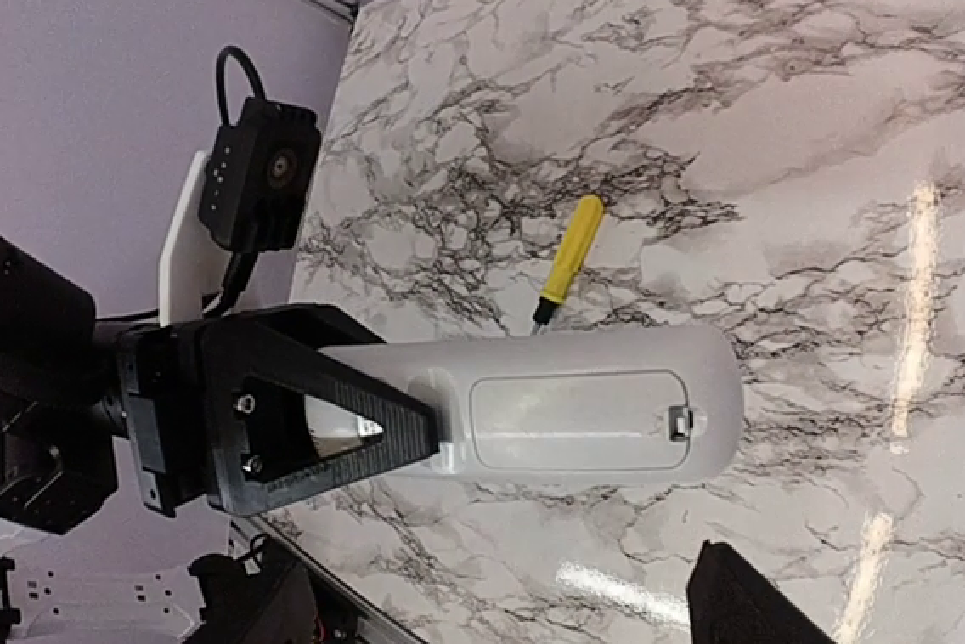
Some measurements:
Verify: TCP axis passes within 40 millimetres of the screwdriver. no
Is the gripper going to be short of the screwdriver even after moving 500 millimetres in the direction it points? no
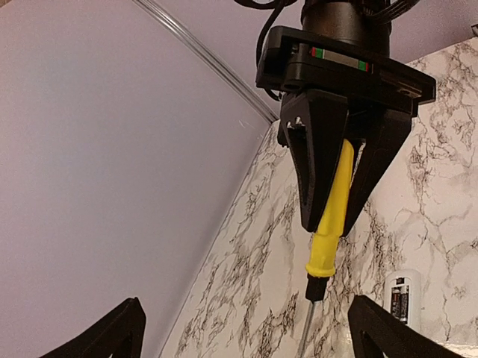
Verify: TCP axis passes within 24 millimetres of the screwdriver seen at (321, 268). no
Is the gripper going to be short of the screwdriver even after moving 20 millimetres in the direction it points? yes
